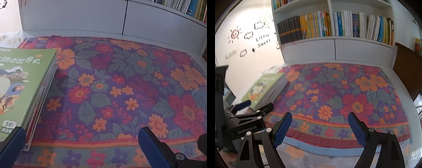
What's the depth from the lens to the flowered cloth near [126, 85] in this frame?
The depth is 32 centimeters.

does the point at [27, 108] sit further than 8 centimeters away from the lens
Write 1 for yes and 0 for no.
1

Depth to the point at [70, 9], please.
51 centimeters or so.

